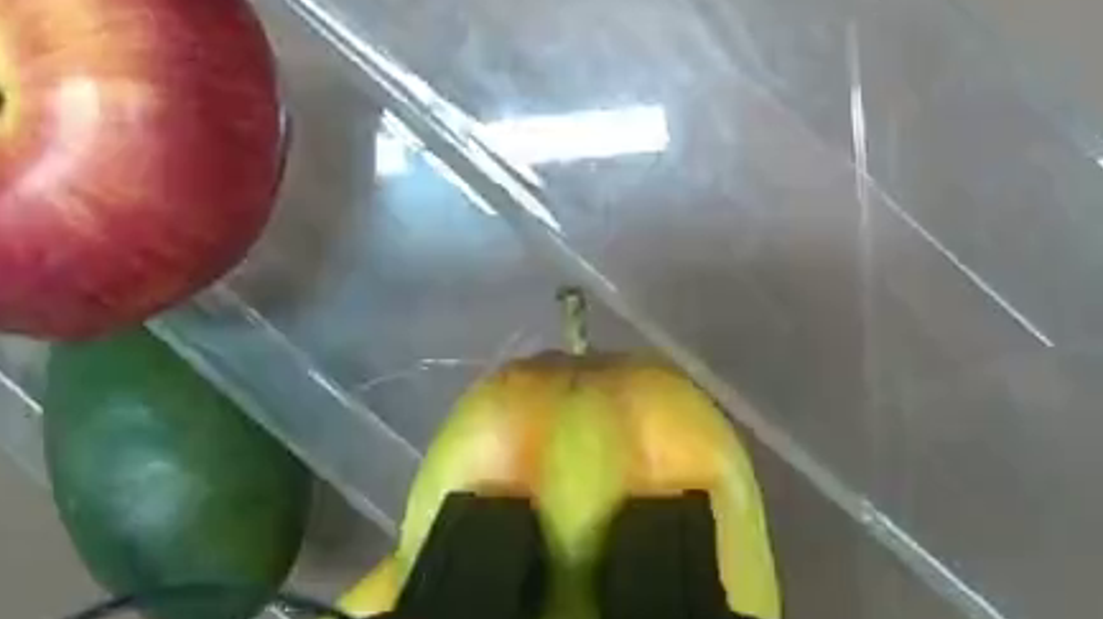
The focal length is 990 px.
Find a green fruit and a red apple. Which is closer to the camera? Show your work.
Green fruit: at (174, 477), depth ≈ 23.4 cm
Red apple: at (39, 108), depth ≈ 15.4 cm
Compare the depths: 15.4 < 23.4
Closer to the camera: red apple
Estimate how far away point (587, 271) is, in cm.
31.5
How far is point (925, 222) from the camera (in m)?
0.317
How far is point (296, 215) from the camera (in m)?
0.314
